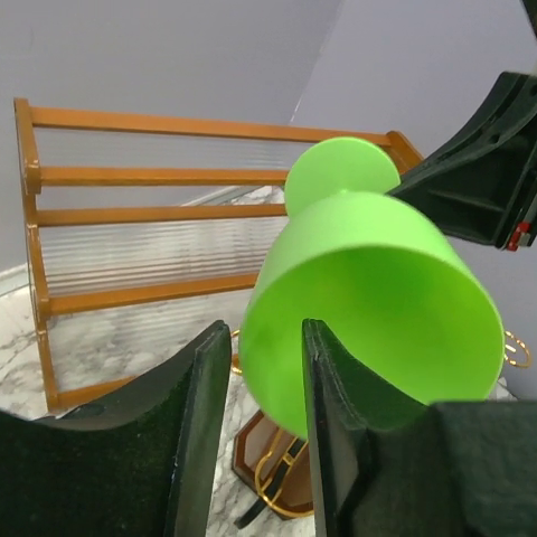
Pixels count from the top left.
To be level with the wooden rack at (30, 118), the gripper must still advance 271 millimeters.
Relative to the gripper, the wooden rack is on the left.
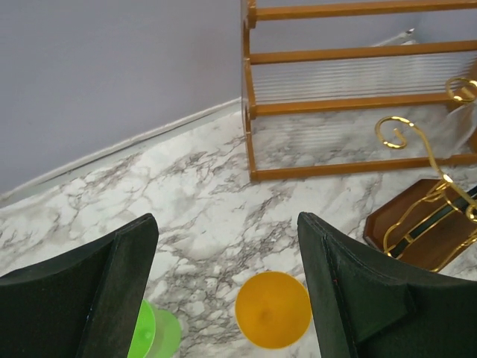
To be level with the wooden rack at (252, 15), the gripper must still advance 315 millimeters.
Relative to the gripper, the wooden rack is on the right.
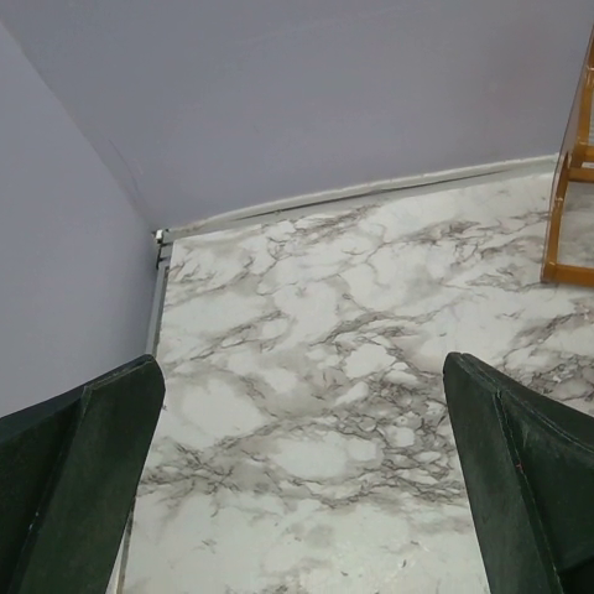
To be level with the wooden rack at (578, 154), the gripper must still advance 323 millimeters.
Relative to the gripper, the wooden rack is on the right.
